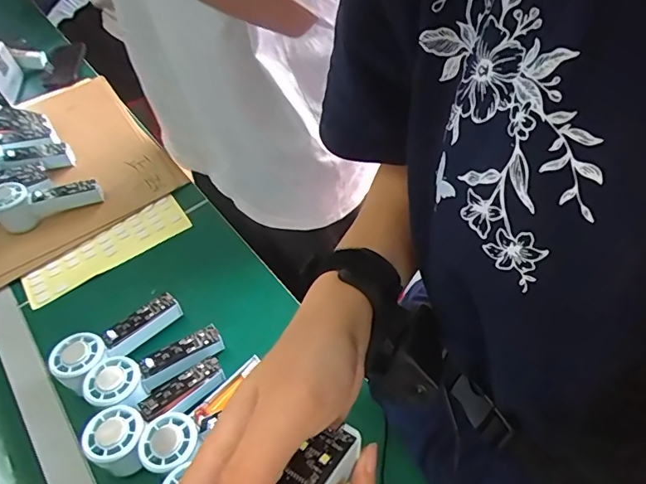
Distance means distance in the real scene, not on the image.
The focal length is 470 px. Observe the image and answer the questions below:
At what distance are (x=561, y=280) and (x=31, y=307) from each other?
68.2 cm

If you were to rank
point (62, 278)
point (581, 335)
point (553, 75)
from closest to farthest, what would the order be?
point (553, 75), point (581, 335), point (62, 278)

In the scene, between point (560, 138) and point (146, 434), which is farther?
point (146, 434)

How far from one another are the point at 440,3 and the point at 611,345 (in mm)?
154

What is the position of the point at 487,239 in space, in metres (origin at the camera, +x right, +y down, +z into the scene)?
(0.072, -0.001, 0.204)

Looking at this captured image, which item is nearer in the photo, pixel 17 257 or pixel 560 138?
pixel 560 138

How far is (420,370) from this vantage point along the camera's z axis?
0.24 metres

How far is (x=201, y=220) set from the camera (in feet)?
2.42

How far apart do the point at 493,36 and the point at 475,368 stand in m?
0.19

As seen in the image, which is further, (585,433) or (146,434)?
(146,434)

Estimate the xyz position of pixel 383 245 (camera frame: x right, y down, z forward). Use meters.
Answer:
(0.038, 0.002, 0.292)

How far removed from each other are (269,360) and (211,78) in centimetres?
62.0

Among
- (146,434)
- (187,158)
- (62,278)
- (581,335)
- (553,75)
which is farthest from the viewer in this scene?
(187,158)

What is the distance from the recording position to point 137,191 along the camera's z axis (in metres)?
0.77

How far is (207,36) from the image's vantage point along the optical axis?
70.4cm

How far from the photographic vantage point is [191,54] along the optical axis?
68.6 cm

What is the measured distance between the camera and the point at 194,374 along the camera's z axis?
1.769 ft

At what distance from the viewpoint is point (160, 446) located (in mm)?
476

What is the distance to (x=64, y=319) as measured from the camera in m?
0.67

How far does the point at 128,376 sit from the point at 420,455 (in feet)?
1.07

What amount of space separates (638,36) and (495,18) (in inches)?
2.09

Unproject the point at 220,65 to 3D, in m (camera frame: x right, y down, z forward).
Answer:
(-0.156, -0.271, 0.740)

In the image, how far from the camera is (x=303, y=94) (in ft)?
1.87
